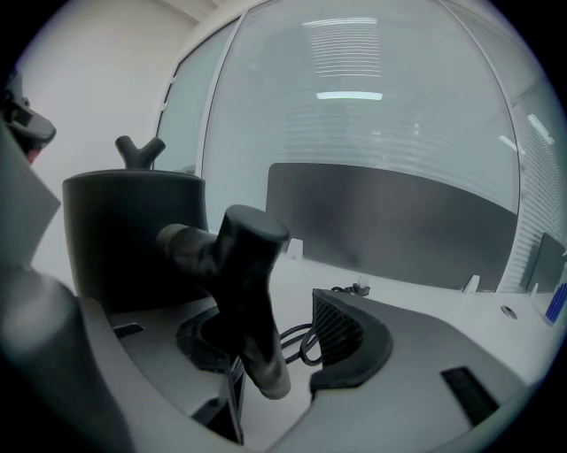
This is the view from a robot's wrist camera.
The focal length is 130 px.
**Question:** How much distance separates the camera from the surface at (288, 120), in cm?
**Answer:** 34.7 cm

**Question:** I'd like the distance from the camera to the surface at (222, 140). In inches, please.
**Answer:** 18.5 in

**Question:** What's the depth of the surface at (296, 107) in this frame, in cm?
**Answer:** 32.8 cm

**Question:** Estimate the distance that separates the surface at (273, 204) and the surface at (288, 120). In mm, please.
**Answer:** 265 mm

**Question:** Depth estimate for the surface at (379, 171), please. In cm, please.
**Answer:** 24.5 cm

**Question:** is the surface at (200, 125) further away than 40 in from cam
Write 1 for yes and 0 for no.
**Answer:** 0

